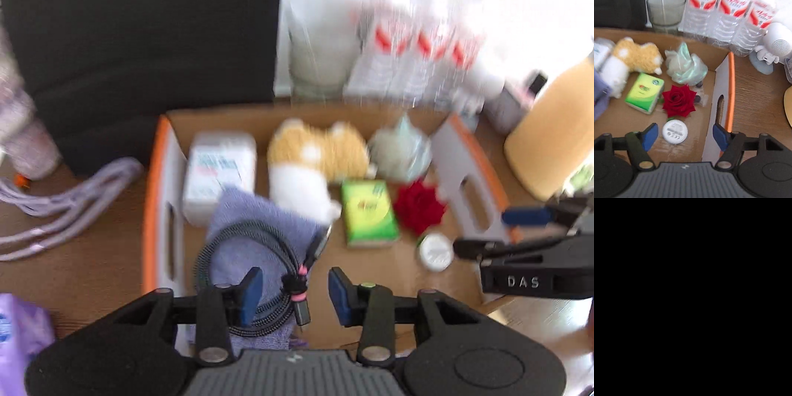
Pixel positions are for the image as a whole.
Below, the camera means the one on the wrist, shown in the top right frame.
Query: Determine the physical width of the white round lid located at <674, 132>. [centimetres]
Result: about 4 cm
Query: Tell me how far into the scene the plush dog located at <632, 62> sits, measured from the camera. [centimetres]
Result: about 22 cm
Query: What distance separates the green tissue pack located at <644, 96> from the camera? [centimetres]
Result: about 22 cm
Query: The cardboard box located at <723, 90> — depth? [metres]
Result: about 0.22 m
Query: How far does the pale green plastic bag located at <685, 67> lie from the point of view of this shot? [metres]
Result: about 0.22 m
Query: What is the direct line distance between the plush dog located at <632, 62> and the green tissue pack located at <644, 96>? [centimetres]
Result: about 7 cm
